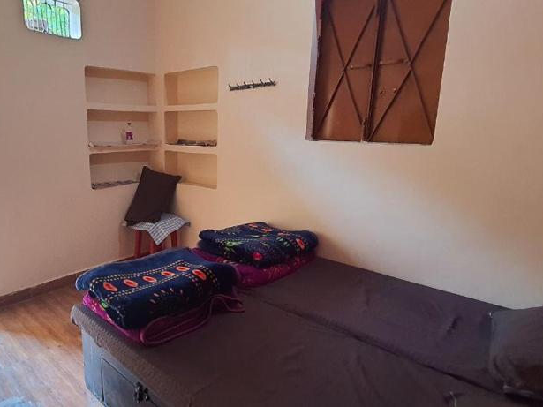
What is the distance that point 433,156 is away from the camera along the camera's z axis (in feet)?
7.16

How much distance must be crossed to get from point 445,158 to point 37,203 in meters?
2.86

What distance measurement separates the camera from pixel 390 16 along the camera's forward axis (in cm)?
232

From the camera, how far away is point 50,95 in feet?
8.51

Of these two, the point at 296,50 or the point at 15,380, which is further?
the point at 296,50

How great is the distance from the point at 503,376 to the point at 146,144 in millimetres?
3109

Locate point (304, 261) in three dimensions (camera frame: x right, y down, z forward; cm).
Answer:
(19, 38, 245)

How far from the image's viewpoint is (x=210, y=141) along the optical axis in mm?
3322

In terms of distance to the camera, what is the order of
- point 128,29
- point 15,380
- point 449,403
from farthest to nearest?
1. point 128,29
2. point 15,380
3. point 449,403

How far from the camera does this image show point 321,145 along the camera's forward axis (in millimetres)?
2530

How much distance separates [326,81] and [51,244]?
254 cm

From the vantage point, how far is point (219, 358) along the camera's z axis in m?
1.40

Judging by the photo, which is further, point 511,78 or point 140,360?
point 511,78

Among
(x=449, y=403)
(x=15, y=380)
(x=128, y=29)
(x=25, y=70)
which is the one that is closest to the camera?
(x=449, y=403)

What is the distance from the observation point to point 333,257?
2.60 meters

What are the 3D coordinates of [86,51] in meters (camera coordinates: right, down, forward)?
(-1.56, -1.28, 2.79)

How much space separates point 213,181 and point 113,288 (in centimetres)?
204

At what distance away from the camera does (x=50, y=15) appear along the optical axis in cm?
254

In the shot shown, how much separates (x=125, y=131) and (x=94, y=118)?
333mm

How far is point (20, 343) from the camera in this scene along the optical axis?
2.10m

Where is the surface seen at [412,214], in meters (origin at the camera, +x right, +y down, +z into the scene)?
(0.79, 0.06, 2.29)

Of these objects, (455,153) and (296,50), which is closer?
(455,153)

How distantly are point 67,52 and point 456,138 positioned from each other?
110 inches
